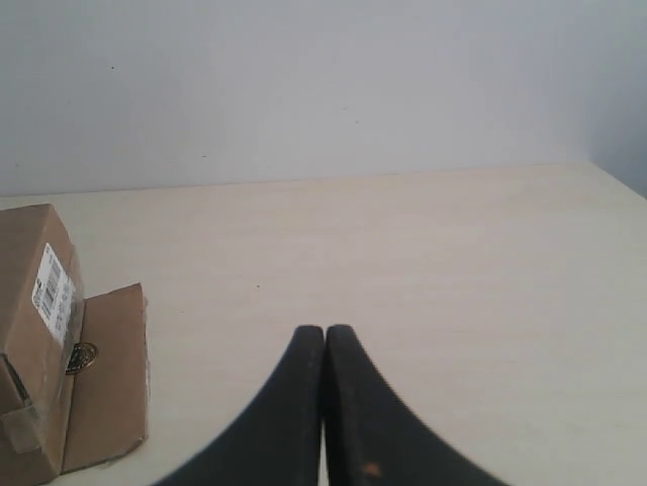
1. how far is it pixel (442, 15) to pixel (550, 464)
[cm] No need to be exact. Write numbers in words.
forty-eight centimetres
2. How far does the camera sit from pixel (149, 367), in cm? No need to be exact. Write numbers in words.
thirty-nine centimetres
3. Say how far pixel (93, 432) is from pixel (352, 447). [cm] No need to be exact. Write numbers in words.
thirty-three centimetres
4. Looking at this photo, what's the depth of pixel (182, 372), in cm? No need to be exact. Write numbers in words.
thirty-nine centimetres
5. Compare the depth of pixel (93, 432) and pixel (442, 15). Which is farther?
pixel (442, 15)
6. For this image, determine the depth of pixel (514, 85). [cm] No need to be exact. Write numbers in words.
sixty-five centimetres
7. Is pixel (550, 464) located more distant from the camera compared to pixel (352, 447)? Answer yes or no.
yes
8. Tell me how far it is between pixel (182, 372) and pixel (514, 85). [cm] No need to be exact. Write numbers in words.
fifty-three centimetres
